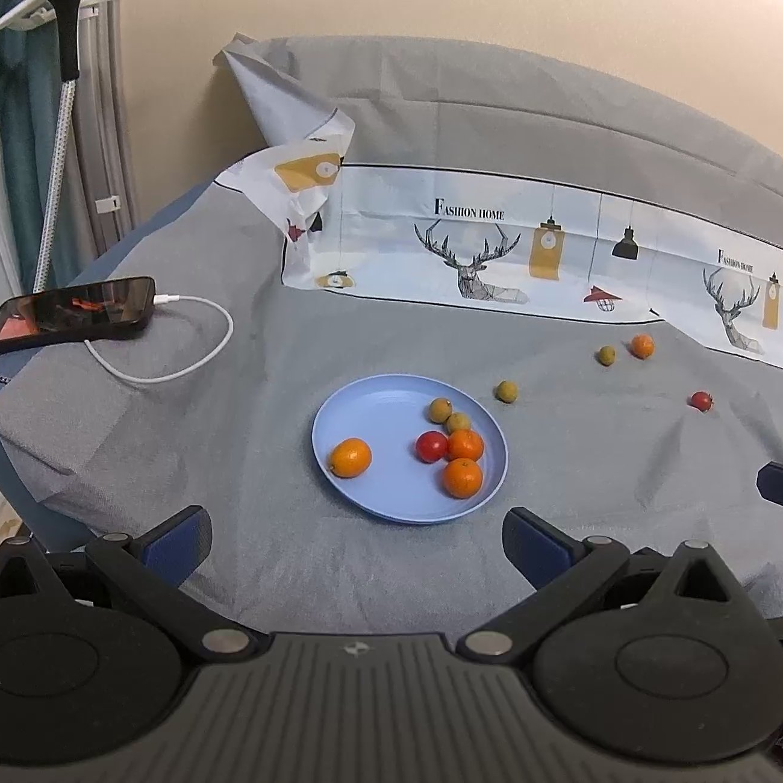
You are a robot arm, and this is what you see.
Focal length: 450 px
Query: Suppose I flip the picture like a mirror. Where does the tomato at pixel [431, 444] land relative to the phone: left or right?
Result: left
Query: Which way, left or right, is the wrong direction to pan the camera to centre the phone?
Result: right
